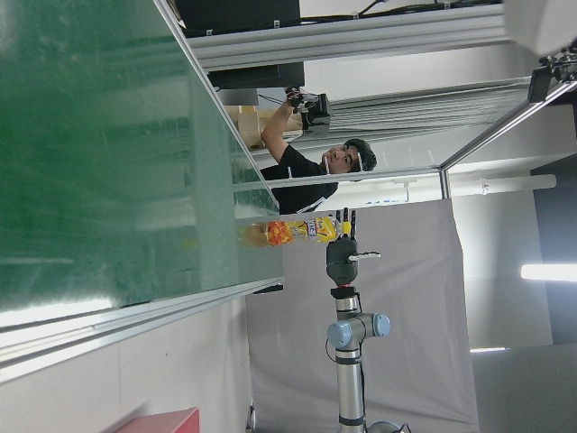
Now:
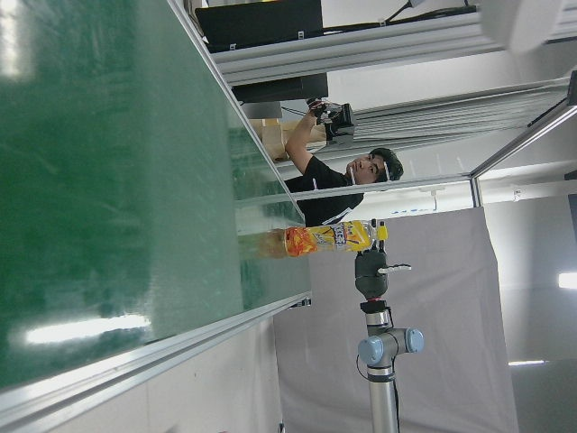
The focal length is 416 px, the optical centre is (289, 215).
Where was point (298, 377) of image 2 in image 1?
[269, 361]
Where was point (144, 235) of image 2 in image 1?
[123, 209]
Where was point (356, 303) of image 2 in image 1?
[327, 289]
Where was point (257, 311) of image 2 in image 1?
[229, 290]
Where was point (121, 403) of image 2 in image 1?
[94, 379]
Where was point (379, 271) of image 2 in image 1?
[349, 258]
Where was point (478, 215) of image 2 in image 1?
[446, 206]
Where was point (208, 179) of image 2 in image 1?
[184, 160]
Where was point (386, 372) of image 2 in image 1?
[353, 354]
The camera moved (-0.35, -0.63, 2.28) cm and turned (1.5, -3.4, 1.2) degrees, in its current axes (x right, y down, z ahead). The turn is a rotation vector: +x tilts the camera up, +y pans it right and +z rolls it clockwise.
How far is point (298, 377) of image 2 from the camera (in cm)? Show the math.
Same point in image 1: (269, 361)
Lens distortion: small
Corrected for the turn = (269, 361) rotated by (-1.5, 3.4, -1.2) degrees = (297, 373)
Shift in y = 373 - 377 = -4 px, too small to triangulate
Depth by eye ≈ 170.7 cm
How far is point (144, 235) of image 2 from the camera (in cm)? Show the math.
Same point in image 1: (123, 209)
Lens distortion: small
Corrected for the turn = (123, 209) rotated by (-1.5, 3.4, -1.2) degrees = (151, 223)
Shift in y = 223 - 235 = -12 px
Pixels from centre = 223 - 215 = 8 px
Depth = (focal length × move down - pixels from centre × move ahead) / shift = (416 × (-0.63) - 8 × 2.28) / (-12) = (-262.08 - 18.24) / (-12) = -280.32 / (-12) = 23.4 cm
